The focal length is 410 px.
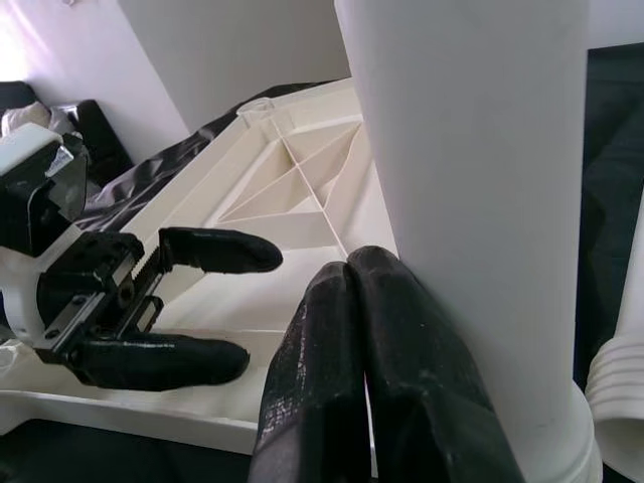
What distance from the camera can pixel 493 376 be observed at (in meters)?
0.085

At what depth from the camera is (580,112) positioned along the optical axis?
0.221 ft

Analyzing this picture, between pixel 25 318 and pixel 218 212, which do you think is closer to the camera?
pixel 25 318

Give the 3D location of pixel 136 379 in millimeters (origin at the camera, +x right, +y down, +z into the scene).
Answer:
(-78, 60, 169)

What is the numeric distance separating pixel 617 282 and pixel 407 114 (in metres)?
0.207

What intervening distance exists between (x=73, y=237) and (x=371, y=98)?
18.7 cm

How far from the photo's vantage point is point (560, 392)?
91 mm

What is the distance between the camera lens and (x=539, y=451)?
9.2cm

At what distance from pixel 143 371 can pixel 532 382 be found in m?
0.145

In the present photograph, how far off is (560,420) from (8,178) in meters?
0.194

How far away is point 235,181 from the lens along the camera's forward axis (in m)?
0.403

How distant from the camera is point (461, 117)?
6.3 cm

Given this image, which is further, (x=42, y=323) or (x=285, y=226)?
(x=285, y=226)

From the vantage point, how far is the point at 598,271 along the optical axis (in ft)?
0.729

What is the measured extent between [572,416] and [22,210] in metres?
0.195

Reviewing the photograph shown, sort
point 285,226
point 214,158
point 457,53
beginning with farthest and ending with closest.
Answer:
point 214,158 > point 285,226 > point 457,53

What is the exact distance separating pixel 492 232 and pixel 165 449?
0.640 ft

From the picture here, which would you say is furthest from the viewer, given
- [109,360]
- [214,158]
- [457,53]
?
[214,158]

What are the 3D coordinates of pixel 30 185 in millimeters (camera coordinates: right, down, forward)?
(-115, -20, 159)

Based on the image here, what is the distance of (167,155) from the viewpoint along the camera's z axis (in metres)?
0.528

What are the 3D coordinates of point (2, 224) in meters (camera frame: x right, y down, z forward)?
(-0.128, -0.004, 0.162)

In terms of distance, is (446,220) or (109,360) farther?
(109,360)

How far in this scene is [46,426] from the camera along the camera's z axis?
21.9cm
